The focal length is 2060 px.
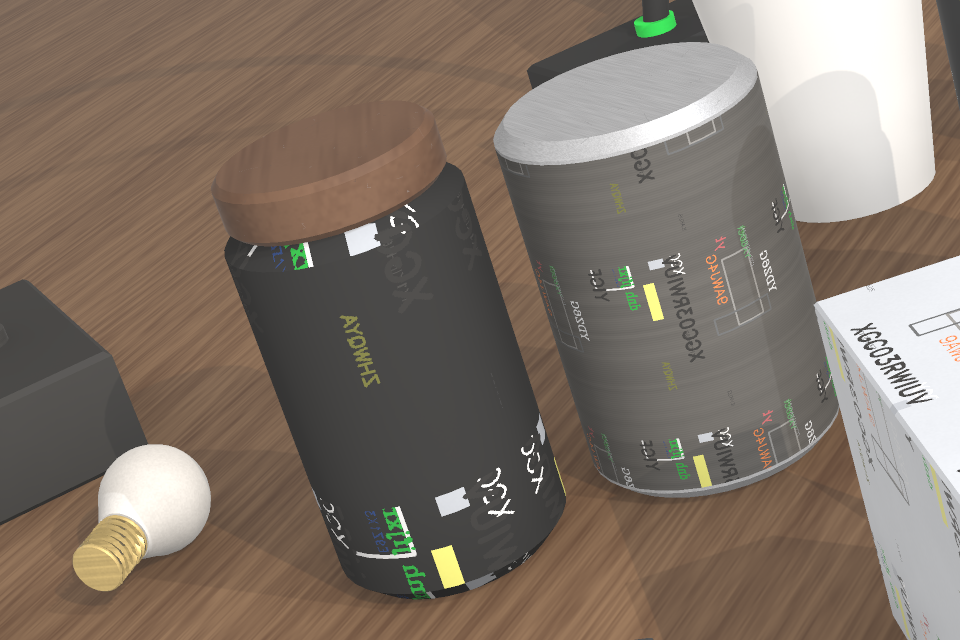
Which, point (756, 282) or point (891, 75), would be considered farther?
point (891, 75)

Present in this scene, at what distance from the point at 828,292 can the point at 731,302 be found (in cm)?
12.8

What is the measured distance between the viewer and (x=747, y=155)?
1.776 feet

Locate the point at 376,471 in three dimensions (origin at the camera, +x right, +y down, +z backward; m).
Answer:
(-0.027, 0.040, -0.544)

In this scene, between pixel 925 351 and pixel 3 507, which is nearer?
pixel 925 351

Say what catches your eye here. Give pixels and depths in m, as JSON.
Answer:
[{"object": "can", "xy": [670, 267], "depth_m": 0.540}, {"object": "jar", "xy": [390, 349], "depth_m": 0.529}]

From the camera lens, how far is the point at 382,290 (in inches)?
20.59

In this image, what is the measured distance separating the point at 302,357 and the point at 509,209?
11.73 inches

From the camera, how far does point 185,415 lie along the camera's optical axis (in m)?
0.73

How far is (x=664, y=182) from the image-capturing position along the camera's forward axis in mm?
531

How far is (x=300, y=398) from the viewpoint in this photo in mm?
544

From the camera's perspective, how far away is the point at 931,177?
2.372 ft

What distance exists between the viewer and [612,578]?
0.55m

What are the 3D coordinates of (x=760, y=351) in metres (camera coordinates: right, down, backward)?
(0.076, 0.008, -0.555)

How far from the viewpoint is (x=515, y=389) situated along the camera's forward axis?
1.823 feet

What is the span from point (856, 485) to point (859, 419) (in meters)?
0.11

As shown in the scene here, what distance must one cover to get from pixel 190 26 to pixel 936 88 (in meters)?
0.60
